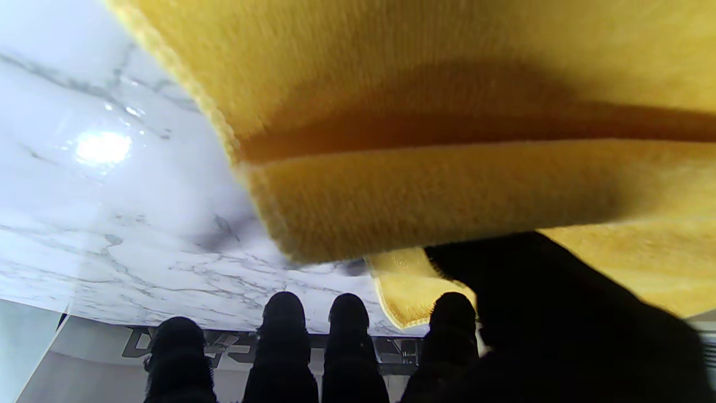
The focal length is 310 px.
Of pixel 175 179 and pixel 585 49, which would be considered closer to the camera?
pixel 585 49

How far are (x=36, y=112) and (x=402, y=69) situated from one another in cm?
9.7

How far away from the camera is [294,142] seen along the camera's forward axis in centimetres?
7.4

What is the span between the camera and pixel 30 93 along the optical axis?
75mm

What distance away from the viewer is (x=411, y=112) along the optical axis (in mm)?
67

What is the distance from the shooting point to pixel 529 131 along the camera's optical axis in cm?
7.1

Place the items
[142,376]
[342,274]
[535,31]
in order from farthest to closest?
[142,376]
[342,274]
[535,31]

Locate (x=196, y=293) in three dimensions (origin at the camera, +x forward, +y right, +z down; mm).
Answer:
(257, -136, 78)

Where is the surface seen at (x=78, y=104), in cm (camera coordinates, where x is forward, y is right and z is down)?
(7.7, -7.2, -2.5)

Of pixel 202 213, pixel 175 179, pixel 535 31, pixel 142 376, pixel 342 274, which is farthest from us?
pixel 142 376

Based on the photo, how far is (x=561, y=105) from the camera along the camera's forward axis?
2.57 inches

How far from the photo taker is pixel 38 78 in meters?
0.070

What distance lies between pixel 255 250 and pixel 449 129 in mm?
126

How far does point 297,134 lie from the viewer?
0.072m

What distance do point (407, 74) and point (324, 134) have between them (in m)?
0.023

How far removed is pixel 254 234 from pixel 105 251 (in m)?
0.105

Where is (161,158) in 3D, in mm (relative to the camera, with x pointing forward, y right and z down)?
(96, -62, -14)

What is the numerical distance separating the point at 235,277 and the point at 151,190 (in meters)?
0.113

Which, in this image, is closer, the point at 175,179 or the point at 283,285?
the point at 175,179

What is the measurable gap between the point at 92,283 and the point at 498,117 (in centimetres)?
32.0

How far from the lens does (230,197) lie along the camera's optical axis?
0.115 metres

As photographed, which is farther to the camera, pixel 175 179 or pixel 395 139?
pixel 175 179

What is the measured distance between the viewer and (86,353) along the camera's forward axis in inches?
16.79
